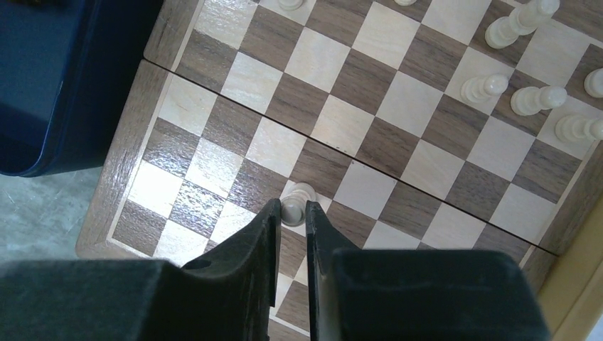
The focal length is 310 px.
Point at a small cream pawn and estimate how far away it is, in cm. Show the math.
Position in the image: (486, 87)
Opposite edges: (461, 92), (507, 85)
Size in pixels = sqrt((507 - 461)^2 + (92 - 85)^2) = 47 px
Actual size: about 2.6 cm
Depth = focal length * actual size / size in pixels = 310 * 2.6 / 47 = 17.1 cm
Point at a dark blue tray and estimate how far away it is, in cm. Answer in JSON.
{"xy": [74, 40], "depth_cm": 16.1}
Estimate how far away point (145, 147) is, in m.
0.20
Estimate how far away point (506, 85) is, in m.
0.15
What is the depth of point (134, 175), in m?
0.20
